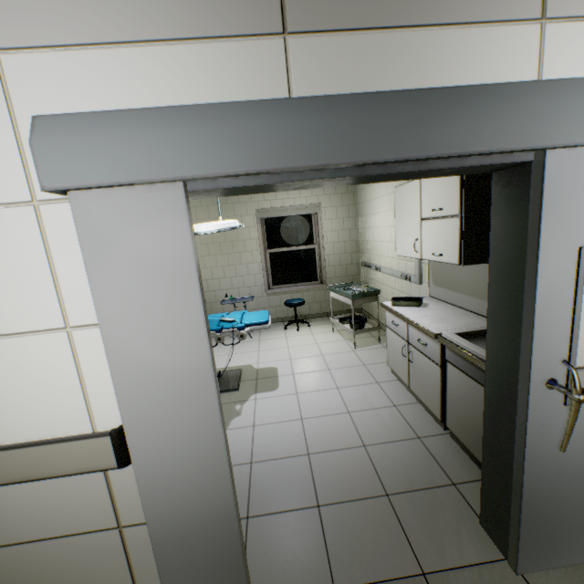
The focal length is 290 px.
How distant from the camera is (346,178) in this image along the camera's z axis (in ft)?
3.83

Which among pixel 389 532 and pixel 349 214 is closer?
pixel 389 532

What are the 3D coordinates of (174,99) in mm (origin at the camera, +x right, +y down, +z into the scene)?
(-431, -710, 1074)

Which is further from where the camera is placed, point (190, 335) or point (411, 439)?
point (411, 439)

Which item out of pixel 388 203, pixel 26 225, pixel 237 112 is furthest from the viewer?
pixel 388 203

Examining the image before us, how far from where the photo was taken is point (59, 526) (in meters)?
1.37

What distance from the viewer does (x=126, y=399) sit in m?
1.19

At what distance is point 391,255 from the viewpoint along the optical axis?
4703 mm

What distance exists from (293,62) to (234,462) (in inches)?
110

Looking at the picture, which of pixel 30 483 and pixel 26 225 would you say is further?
pixel 30 483

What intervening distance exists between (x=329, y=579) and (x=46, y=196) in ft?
7.63

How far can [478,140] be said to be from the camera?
1.06m

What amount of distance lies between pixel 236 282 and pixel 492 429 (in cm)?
522

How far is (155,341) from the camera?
115 cm

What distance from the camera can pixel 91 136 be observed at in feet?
3.15

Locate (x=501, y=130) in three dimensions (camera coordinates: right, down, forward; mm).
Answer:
(763, -587, 1064)

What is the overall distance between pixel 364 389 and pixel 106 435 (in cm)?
283

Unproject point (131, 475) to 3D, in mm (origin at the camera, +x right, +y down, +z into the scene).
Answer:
(-741, 850, 1351)

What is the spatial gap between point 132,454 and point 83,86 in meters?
1.44

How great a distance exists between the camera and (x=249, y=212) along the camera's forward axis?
596cm

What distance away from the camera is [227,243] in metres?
6.04

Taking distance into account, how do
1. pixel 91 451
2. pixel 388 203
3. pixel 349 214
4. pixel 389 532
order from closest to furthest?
pixel 91 451 → pixel 389 532 → pixel 388 203 → pixel 349 214

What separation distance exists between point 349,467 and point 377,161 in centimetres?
231
